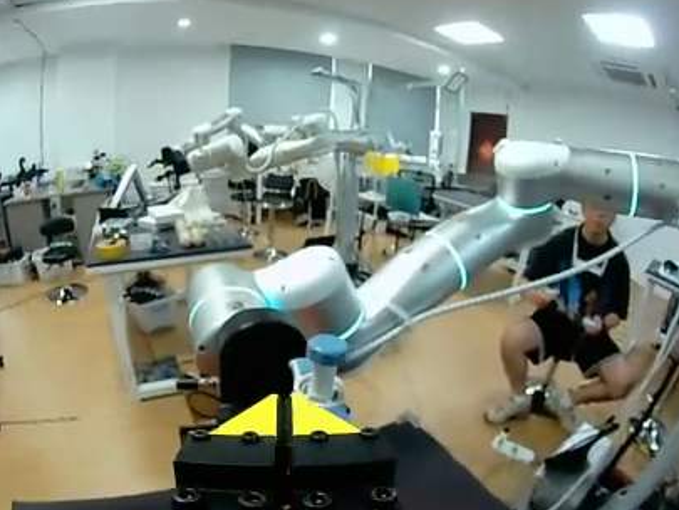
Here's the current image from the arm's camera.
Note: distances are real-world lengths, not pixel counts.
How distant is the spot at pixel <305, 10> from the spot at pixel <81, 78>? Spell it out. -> Two hundred eighty-seven centimetres.
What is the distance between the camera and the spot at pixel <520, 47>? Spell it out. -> Three hundred thirty-eight centimetres.
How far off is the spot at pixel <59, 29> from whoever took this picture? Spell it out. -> Two hundred twenty-six centimetres.
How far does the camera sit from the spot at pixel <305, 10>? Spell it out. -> Three hundred two centimetres.
